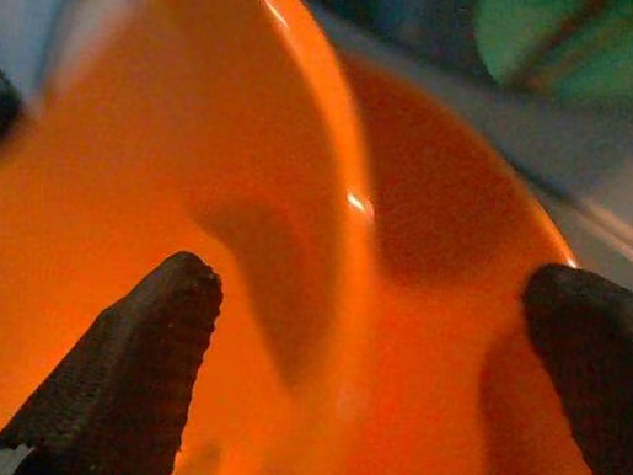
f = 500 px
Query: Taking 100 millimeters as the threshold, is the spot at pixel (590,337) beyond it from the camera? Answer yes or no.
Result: no
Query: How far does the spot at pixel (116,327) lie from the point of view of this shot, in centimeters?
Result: ~7.3 centimeters
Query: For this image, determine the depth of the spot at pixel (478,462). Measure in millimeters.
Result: ~94 millimeters
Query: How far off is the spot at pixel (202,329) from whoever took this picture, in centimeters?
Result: ~9.4 centimeters
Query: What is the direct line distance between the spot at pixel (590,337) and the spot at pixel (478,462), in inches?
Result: ~1.3 inches
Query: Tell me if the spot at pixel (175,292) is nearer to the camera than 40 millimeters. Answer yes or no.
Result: no
